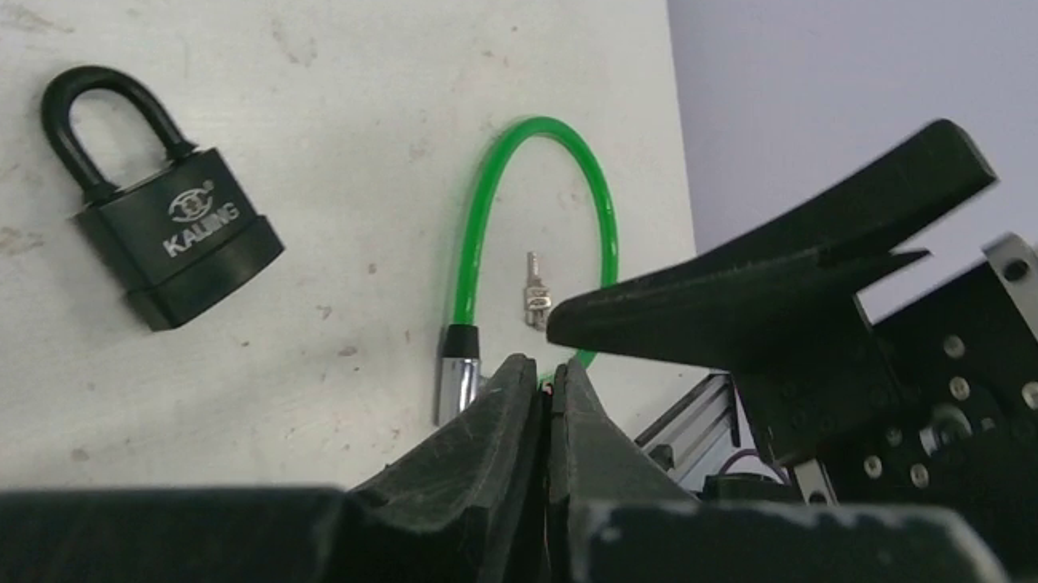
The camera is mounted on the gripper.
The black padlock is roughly 5 cm across.
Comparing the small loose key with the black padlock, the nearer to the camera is the black padlock.
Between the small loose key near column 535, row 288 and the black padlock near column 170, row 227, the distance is 27 cm.
